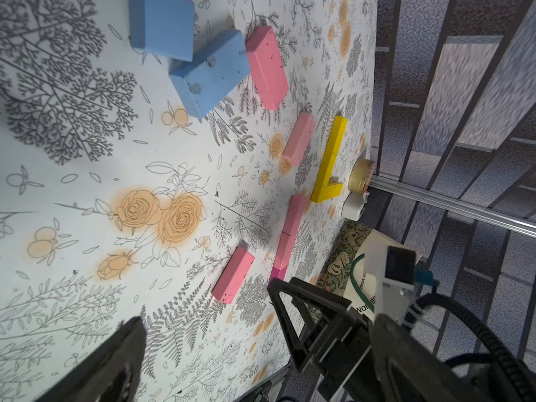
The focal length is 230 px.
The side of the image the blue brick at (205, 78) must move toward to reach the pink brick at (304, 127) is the right.
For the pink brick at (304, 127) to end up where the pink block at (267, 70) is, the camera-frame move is 5.2 cm to the left, 2.1 cm up and 9.4 cm back.
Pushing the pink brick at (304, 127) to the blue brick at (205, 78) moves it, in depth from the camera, closer
